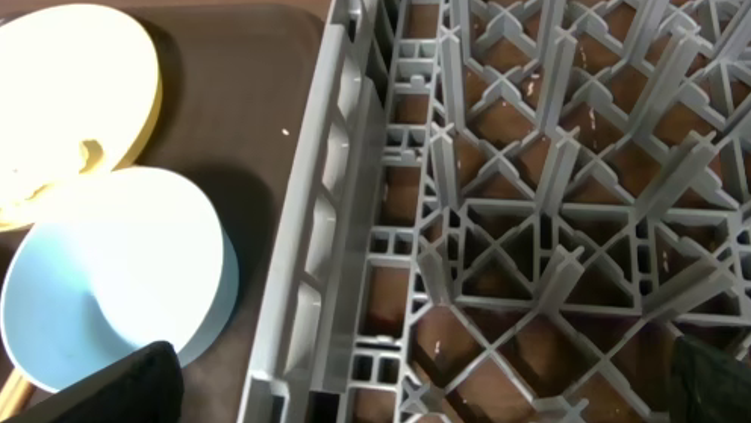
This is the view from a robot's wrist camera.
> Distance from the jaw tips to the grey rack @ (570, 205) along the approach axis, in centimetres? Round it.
17 centimetres
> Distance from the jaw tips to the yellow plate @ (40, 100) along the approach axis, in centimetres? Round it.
29 centimetres
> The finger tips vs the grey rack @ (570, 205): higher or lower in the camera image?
Lower
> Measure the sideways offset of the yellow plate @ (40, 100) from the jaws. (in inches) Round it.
Left 11 inches
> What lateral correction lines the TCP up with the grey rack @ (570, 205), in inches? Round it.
Right 3 inches
